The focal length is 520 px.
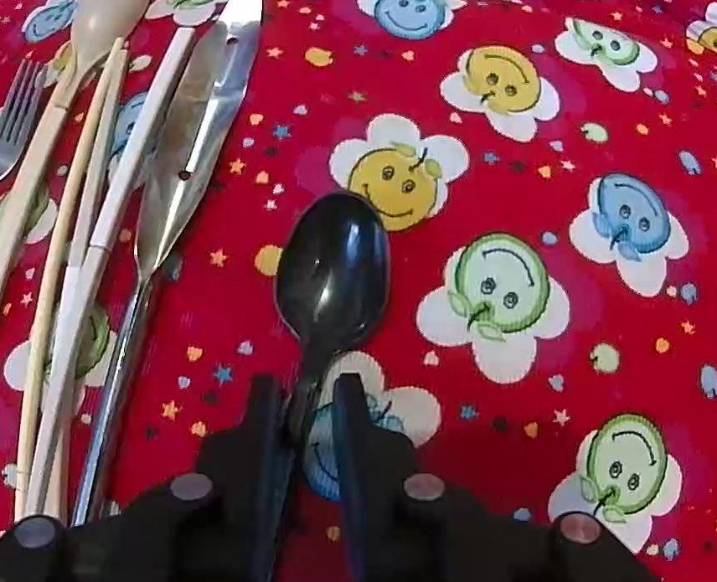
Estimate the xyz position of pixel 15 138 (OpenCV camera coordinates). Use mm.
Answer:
(-132, -58, 160)

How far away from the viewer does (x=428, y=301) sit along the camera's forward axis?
13.3cm

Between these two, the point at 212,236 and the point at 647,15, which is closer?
the point at 212,236

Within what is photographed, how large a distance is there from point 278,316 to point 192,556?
77 millimetres

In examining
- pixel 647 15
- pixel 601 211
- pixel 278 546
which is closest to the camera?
pixel 278 546

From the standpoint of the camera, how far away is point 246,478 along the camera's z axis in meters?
0.08

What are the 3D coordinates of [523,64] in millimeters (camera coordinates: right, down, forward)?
(58, -76, 157)

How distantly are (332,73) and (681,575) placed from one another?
0.621 ft

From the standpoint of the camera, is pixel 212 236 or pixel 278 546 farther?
pixel 212 236

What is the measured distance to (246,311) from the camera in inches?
5.34

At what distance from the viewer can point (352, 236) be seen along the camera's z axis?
125 mm

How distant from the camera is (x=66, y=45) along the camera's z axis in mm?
171

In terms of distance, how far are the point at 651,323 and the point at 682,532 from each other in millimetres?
61

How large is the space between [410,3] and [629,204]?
0.10m

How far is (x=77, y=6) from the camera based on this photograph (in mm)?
181

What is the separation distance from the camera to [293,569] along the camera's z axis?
11.5 centimetres

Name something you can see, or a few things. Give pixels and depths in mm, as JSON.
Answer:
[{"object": "black spoon", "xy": [332, 265], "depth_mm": 124}]

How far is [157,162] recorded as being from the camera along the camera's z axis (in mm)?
144
